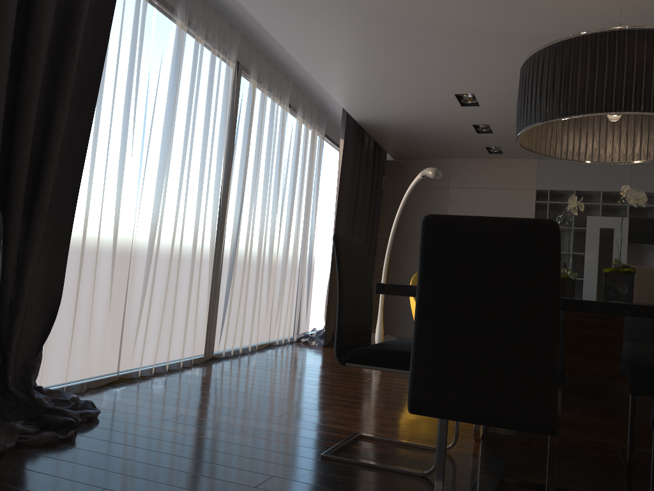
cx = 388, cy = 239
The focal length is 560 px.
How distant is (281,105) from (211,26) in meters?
1.34

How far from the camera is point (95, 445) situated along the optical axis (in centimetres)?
231

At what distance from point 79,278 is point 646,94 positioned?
113 inches

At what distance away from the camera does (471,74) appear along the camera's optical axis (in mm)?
4605

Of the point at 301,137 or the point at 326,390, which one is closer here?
the point at 326,390

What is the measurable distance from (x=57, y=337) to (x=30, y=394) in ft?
1.88

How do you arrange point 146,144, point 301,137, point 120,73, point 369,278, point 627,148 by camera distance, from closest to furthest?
1. point 627,148
2. point 369,278
3. point 120,73
4. point 146,144
5. point 301,137

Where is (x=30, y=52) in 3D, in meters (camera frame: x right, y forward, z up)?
(-1.58, 2.49, 0.83)

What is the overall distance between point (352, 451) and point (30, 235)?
1.76m

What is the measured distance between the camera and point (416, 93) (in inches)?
203

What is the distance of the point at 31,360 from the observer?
102 inches

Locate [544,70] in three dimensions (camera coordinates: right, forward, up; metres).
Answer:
(0.60, 2.15, 0.65)

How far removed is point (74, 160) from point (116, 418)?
4.22 ft

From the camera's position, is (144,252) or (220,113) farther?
(220,113)

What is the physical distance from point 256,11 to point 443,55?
55.1 inches

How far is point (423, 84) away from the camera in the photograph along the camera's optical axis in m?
4.94

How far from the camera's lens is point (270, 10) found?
3.76 meters

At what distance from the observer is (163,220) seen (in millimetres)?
3839

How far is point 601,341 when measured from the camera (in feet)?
7.29

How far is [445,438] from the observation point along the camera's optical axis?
201cm

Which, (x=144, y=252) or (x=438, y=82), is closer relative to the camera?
(x=144, y=252)

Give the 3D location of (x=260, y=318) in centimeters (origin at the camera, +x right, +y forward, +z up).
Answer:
(-123, 538, -75)

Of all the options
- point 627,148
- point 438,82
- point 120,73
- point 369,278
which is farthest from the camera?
point 438,82
